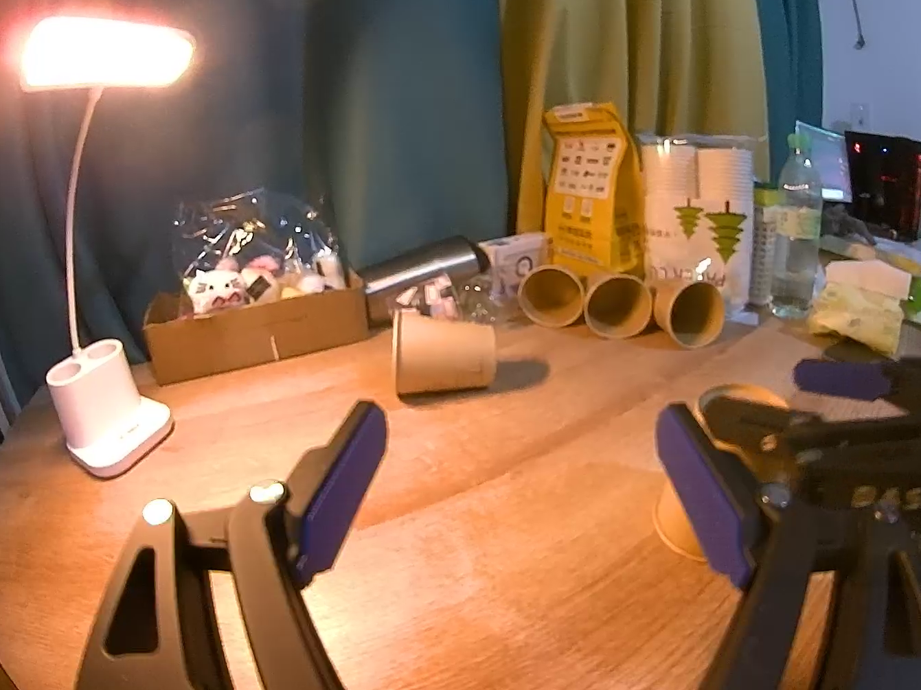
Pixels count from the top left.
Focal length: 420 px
Q1. Can I get the width of the plain paper cup at (435,353)?
A1. roughly 5.5 cm

Q2. Measure the plain paper cup at (435,353) for me, longest side.
A2. roughly 8.1 cm

Q3. What distance separates the plain paper cup at (435,353) from the cardboard box at (282,329)?
A3. roughly 19.5 cm

